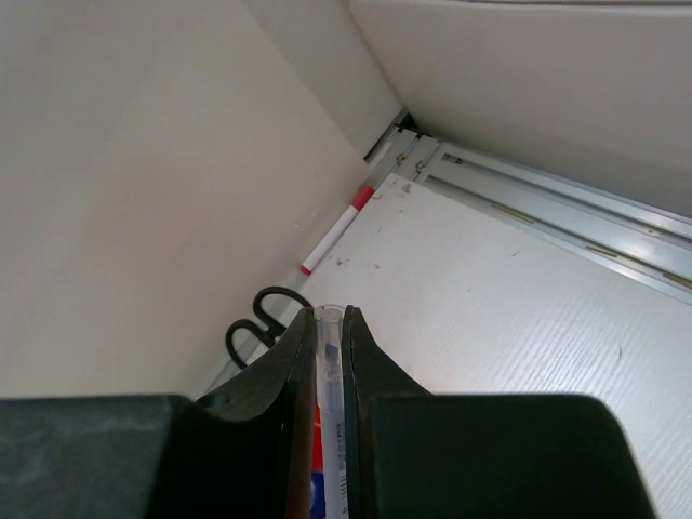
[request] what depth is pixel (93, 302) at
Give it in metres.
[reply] 0.352m.
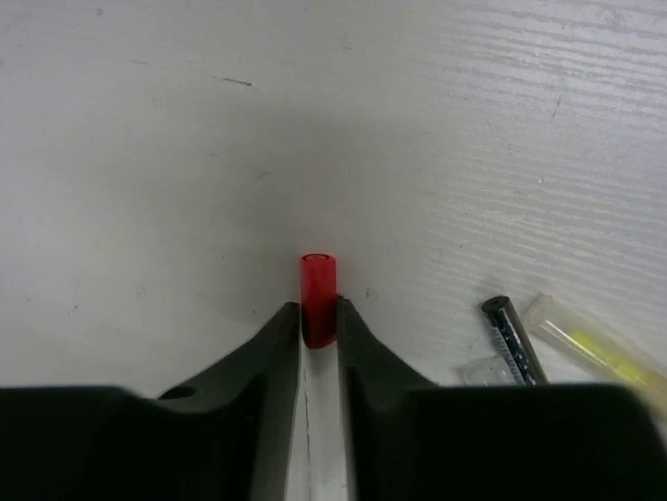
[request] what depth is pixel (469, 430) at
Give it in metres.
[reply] 0.031m.
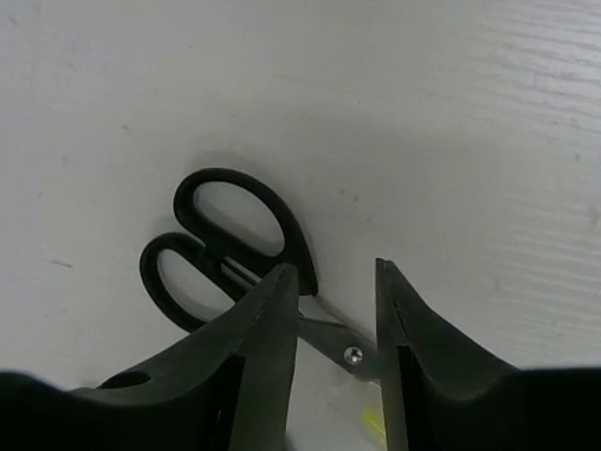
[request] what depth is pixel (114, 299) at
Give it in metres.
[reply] 0.232m.
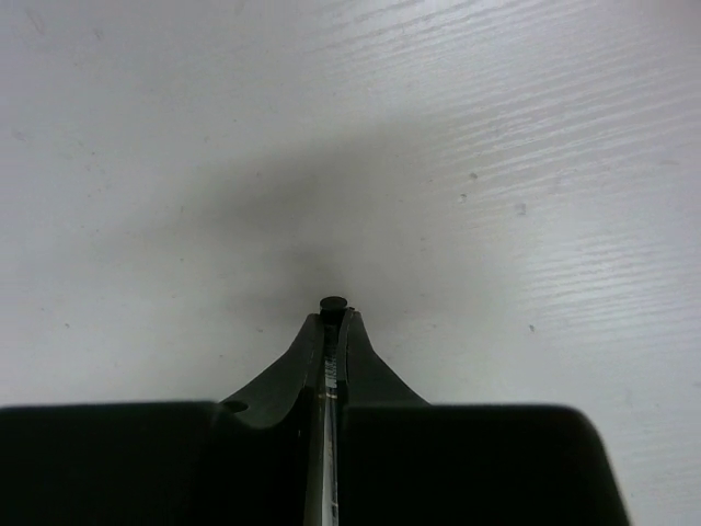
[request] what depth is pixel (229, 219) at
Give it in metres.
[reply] 0.150m.
